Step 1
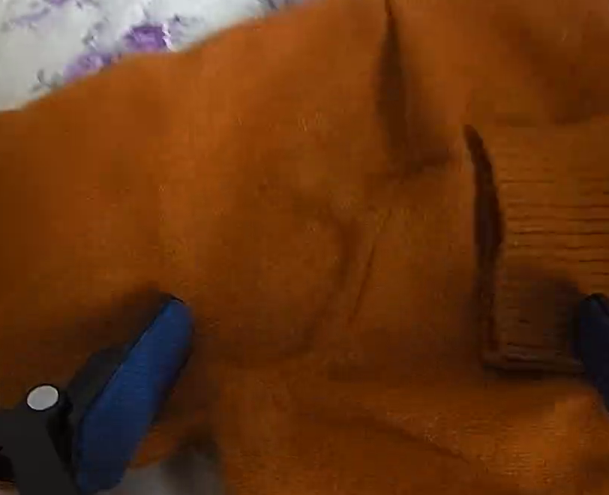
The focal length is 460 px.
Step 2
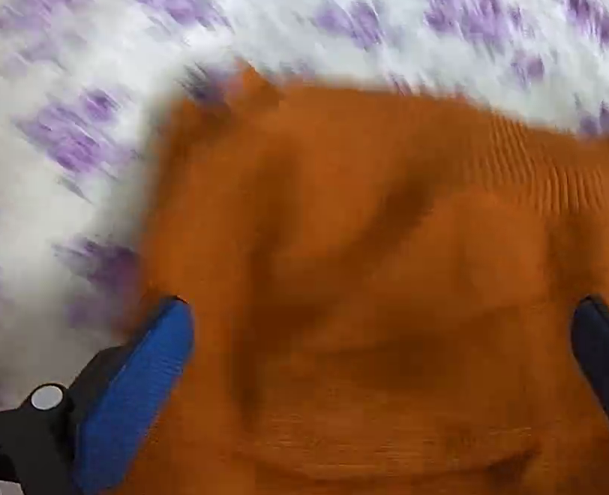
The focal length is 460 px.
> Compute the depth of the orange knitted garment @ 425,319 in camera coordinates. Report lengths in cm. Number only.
13.4
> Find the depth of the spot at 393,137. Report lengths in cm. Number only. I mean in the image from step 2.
16.5
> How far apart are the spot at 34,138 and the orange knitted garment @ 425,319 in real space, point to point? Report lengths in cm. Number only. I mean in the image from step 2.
16.2
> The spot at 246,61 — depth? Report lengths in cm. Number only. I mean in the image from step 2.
21.1
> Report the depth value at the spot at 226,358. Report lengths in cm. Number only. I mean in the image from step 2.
12.7
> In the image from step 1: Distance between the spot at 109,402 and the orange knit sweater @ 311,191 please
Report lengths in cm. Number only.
6.8
